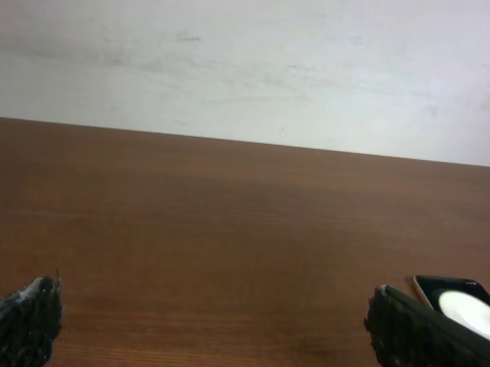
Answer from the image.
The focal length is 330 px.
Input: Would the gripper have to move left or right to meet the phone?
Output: right
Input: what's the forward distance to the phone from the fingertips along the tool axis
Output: 18.0cm
